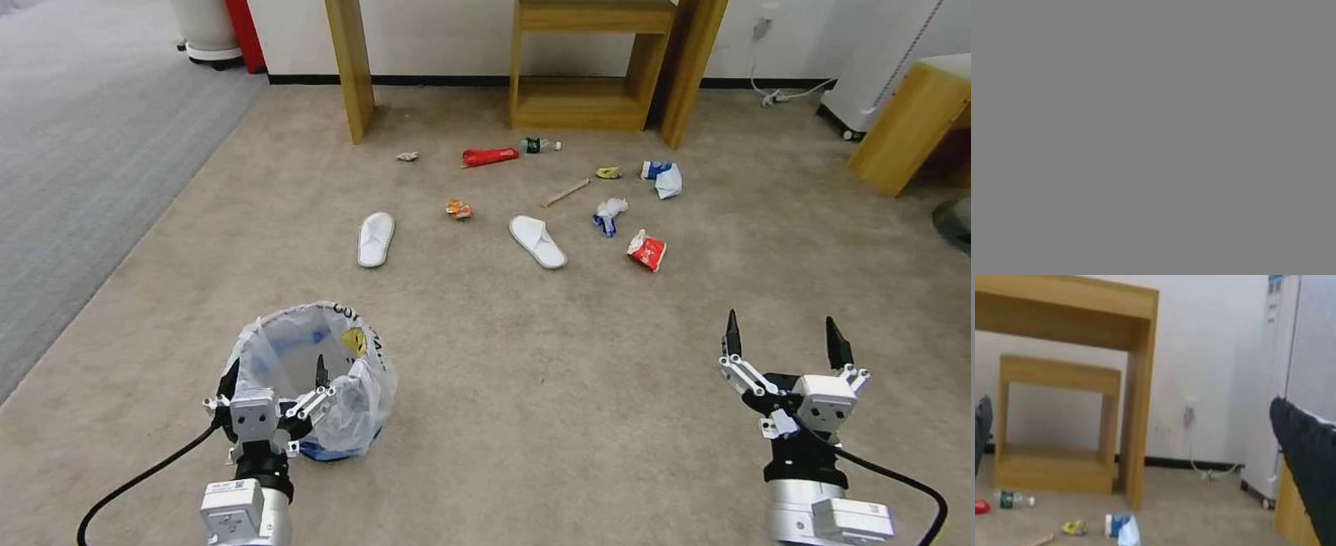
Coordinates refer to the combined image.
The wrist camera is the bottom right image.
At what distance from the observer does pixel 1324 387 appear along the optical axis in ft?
6.285

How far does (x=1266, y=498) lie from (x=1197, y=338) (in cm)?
86.0

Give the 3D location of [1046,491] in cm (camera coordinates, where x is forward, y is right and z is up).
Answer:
(159.1, -52.9, -29.3)

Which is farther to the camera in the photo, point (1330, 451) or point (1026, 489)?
point (1026, 489)

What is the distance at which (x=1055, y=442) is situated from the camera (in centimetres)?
205.7

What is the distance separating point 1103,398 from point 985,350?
2.381 ft

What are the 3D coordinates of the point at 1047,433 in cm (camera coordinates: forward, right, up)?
(203.7, -67.2, -10.5)

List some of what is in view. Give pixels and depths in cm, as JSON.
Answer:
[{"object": "white mini fridge", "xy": [1323, 364], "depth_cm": 190.1}]

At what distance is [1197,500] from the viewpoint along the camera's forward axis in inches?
73.46

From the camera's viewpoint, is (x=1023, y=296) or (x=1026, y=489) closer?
(x=1023, y=296)

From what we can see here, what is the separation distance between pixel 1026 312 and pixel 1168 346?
0.928 meters

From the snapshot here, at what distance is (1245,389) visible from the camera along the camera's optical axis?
8.033ft

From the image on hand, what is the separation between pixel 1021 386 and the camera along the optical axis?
1.965 meters

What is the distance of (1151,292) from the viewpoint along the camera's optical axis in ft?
5.024

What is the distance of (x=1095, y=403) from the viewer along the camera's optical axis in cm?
211.7

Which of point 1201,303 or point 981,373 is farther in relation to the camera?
point 1201,303

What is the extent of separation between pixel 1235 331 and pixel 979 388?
1664mm

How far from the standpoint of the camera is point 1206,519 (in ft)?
5.443
